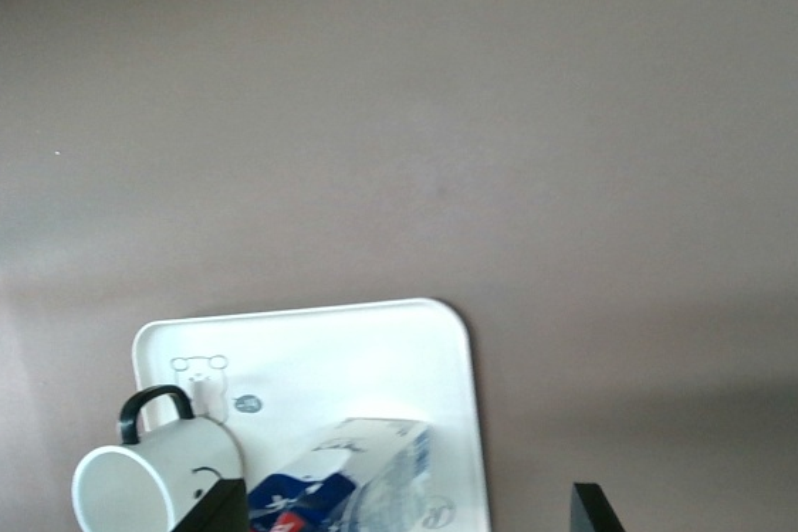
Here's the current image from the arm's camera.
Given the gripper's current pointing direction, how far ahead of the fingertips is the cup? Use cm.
~29.2 cm
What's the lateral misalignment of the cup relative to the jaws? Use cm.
25.6 cm to the left
